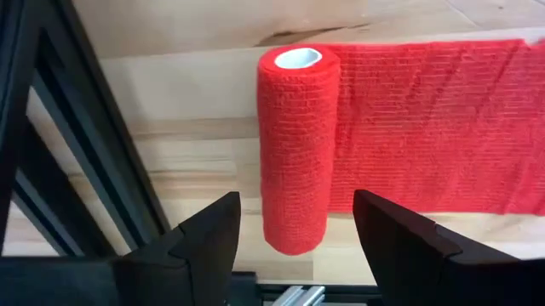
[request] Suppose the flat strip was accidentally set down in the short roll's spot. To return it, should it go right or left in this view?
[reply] right
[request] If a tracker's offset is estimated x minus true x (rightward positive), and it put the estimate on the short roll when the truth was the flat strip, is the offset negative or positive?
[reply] negative
